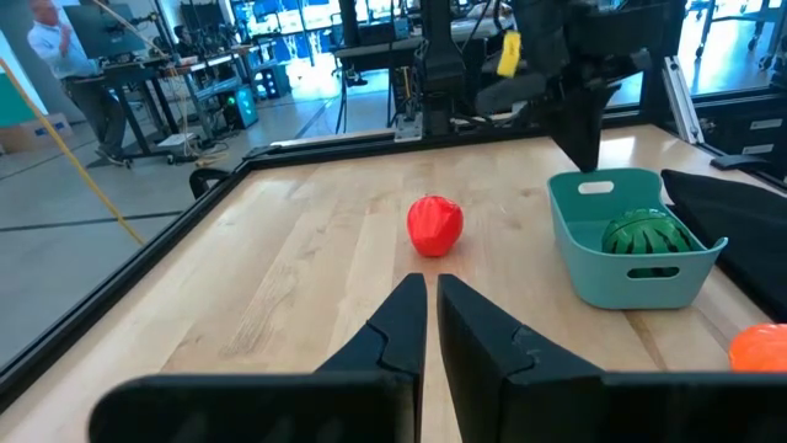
If sunlight bounced off a mirror at the red fruit seen at (435, 222) and landed on the orange ball seen at (758, 346), which way in the frame would the reflected light travel, right or left?
Answer:
right
To start with the rightmost of the two items in the image, which should the arm pick up, the red fruit seen at (435, 222) or the orange ball seen at (758, 346)?
Answer:
the orange ball
If y coordinates were measured upward from the bottom edge of the photo, which of the red fruit seen at (435, 222) or the orange ball seen at (758, 346) would have the larger y?
Answer:
the red fruit
To bring the camera into contact with one of the orange ball seen at (758, 346) or the red fruit seen at (435, 222), which needs less travel?
Answer:
the orange ball
